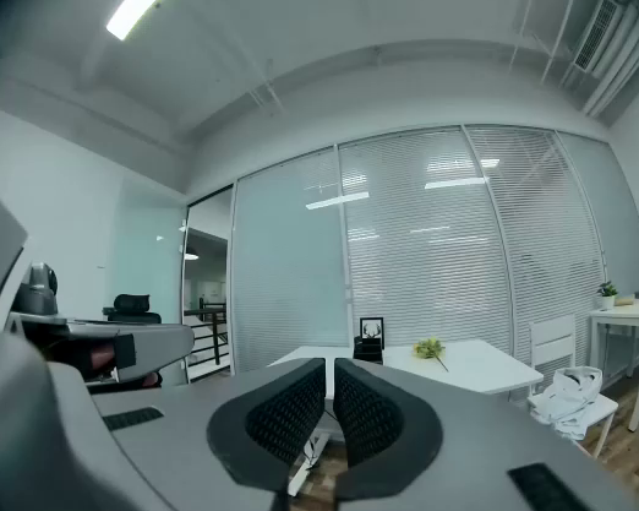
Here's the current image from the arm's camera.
Question: Need depth of the surface at [217, 282] from the camera. Measure in millimetres.
Answer: 2017 millimetres

Question: Tell me how far into the scene the surface at [446, 243] sits, measured from the camera. Measure in millimetres.
Answer: 1071 millimetres

Question: Which one's nearer, the surface at [244, 305] or the surface at [300, 429]?
Answer: The surface at [300, 429]

Question: does the surface at [362, 424] sit further than 150 millimetres away from the lens
Answer: Nope

Question: Say which is more distant from the camera: the surface at [415, 224] or the surface at [284, 188].
Answer: The surface at [284, 188]

Question: Estimate, in the real 3D scene, the distance from the surface at [284, 188] to the surface at [217, 282]. Measure in millimetres.
Answer: 1326 millimetres

